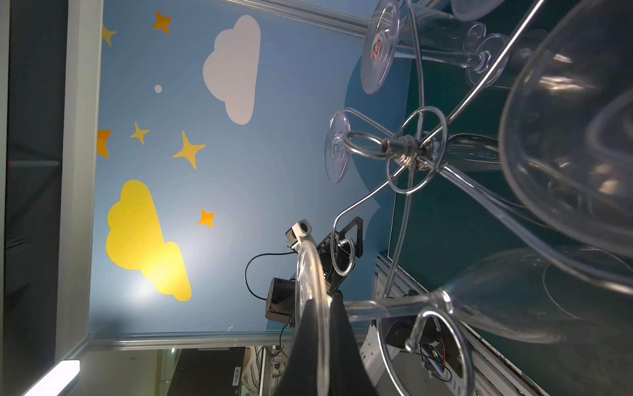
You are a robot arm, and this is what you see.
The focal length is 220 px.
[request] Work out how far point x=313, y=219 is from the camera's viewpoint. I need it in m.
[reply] around 0.794 meters
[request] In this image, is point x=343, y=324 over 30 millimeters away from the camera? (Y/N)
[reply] Y
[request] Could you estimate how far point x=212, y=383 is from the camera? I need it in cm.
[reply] around 77.6 centimeters
